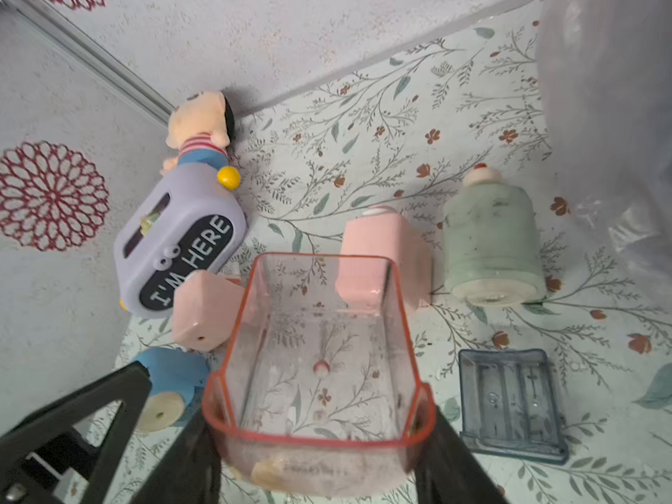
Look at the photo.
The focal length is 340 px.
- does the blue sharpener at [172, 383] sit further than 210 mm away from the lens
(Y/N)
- Y.
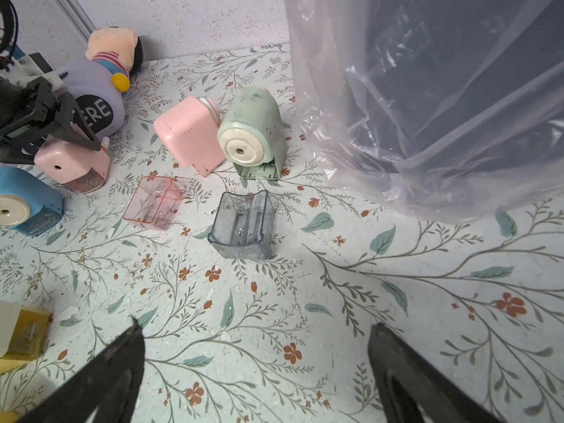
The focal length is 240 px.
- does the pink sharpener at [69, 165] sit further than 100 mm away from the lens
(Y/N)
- Y.
